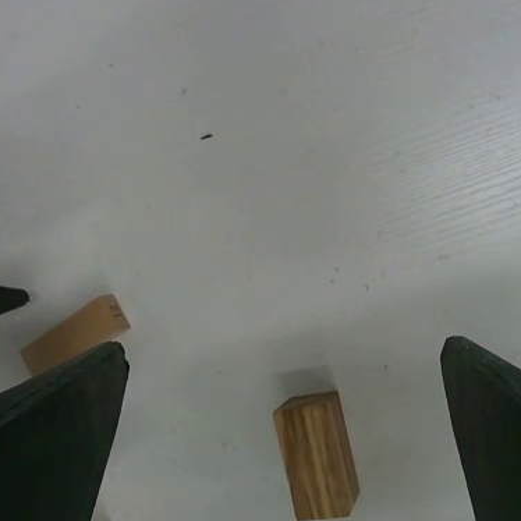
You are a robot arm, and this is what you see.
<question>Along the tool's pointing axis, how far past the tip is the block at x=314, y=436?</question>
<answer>39 millimeters.</answer>
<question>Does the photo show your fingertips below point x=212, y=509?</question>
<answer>No.</answer>
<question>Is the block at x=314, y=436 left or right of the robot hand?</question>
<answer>Right.</answer>
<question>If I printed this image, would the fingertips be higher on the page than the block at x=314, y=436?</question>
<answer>Yes.</answer>
